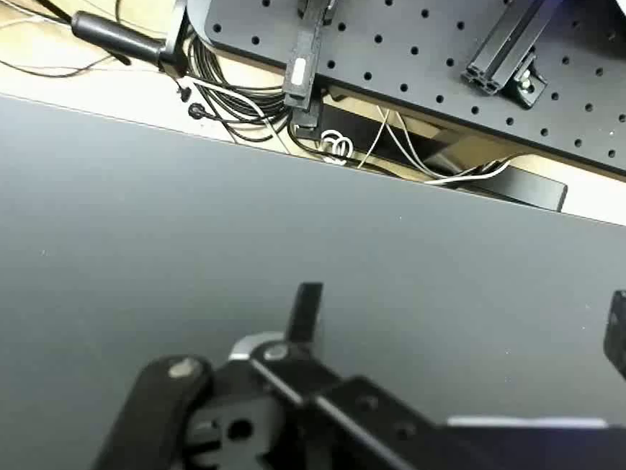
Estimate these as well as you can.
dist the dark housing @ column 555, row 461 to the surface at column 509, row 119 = 0.438 m
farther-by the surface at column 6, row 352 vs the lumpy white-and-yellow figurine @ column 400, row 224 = no lumpy white-and-yellow figurine in view
